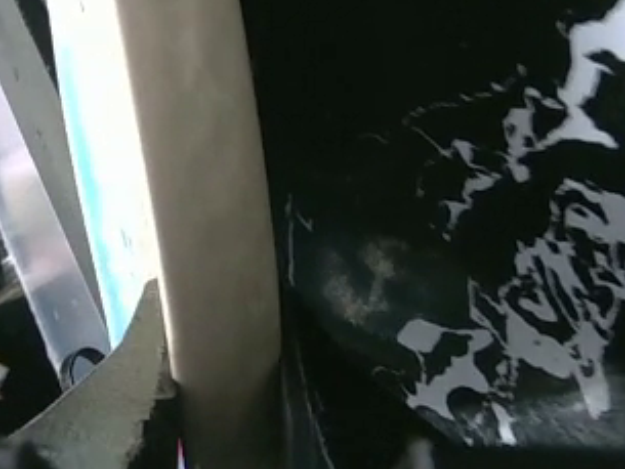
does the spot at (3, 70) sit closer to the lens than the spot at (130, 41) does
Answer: No
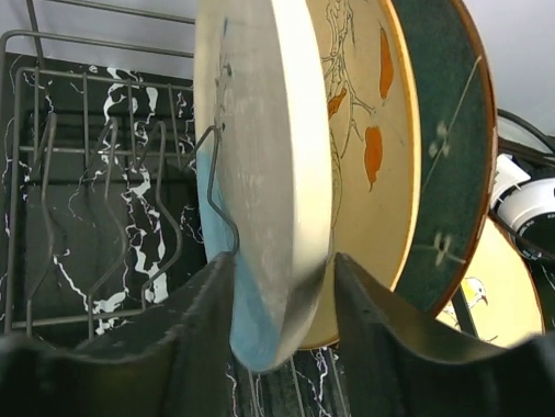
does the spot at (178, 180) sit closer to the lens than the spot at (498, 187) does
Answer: Yes
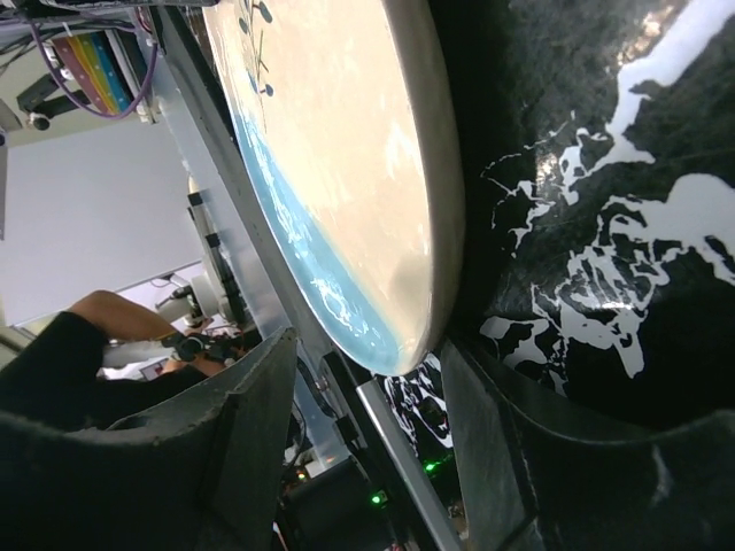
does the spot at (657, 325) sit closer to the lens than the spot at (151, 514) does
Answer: No
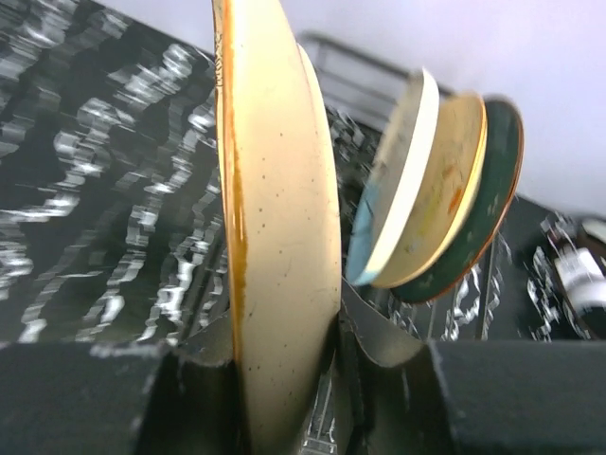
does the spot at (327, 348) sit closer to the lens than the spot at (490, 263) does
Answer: Yes
